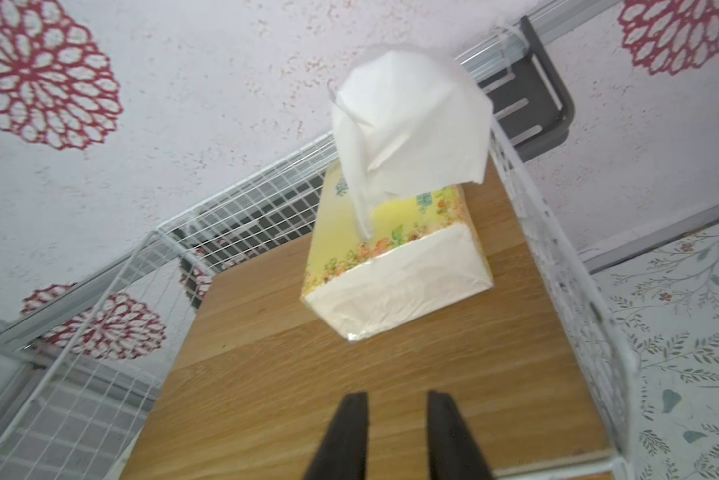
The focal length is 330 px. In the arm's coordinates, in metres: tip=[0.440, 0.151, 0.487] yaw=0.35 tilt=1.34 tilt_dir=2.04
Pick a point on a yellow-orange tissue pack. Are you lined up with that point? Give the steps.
Yellow-orange tissue pack: at (375, 282)
Going straight down, the gripper lands at: (473, 475)
Gap right in the picture: about -0.025 m
Gap up in the picture: about 0.070 m
Picture right, in the arm's axes = (cos(yaw), sin(yaw)) = (cos(0.35), sin(0.35)) = (0.939, 0.343)
Picture up, in the arm's axes = (-sin(yaw), cos(yaw)) = (-0.343, 0.939)
Move = gap right * picture right + gap up * picture up = -0.025 * (0.939, 0.343) + 0.070 * (-0.343, 0.939) = (-0.047, 0.057) m
Target = tip + move = (0.440, 0.151) + (-0.047, 0.057) = (0.393, 0.208) m
Distance to move = sqrt((-0.047)^2 + 0.057^2) = 0.074 m
Lined up (within 0.02 m)? 0.074 >= 0.02, so no
